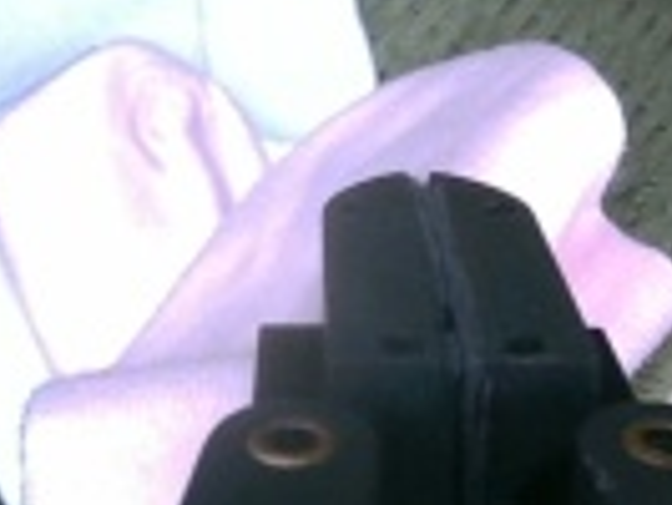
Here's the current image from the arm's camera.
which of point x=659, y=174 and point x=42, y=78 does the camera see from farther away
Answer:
Point x=659, y=174.
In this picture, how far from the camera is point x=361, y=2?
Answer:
35.2cm.
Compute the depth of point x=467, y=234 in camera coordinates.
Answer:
10.2cm.
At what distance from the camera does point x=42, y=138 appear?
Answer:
28.8cm.
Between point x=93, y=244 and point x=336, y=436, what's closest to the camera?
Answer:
Point x=336, y=436.
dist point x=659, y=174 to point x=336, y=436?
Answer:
31.4cm.
